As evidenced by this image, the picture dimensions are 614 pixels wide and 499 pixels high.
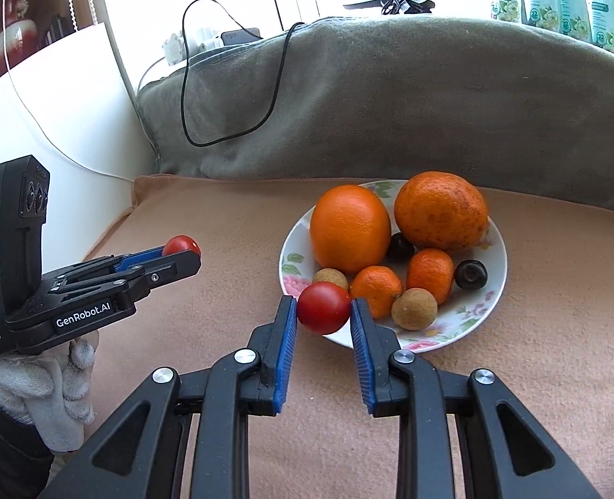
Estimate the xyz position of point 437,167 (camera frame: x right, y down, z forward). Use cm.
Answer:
(13.5, -8.4, 24.8)

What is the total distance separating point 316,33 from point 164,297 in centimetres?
31.5

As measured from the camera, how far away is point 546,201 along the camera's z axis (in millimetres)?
201

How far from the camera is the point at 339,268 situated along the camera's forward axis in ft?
0.643

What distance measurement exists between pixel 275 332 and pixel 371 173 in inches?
9.41

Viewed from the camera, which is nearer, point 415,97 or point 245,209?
point 415,97

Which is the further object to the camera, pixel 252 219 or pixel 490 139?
pixel 252 219

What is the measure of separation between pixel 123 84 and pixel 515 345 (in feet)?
2.175

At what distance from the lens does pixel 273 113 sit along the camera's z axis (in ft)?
0.924

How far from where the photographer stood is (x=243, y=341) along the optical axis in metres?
0.207

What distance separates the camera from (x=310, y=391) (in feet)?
0.540

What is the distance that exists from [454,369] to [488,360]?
0.026m

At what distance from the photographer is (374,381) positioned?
0.070 metres

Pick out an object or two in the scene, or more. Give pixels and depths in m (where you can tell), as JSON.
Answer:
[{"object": "floral plate", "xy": [497, 275], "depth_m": 0.154}, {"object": "white wall", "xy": [33, 125]}, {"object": "smaller red tomato", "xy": [324, 307], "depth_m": 0.119}]

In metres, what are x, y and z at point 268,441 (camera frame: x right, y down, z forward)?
(-0.026, 0.124, 0.142)

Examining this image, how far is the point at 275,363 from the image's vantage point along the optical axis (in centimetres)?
7.6

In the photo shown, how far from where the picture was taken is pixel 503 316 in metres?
0.158

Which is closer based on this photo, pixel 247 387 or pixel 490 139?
pixel 247 387
